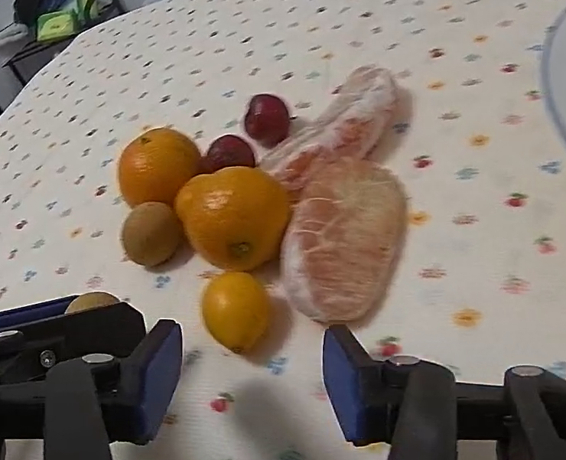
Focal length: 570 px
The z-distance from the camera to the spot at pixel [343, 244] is 0.19 m.
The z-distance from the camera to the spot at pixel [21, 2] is 1.76 m.
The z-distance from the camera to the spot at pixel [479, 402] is 0.09 m.
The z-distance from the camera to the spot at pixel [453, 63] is 0.27 m.
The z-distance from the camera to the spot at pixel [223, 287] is 0.19 m.
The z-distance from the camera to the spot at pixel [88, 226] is 0.29 m.
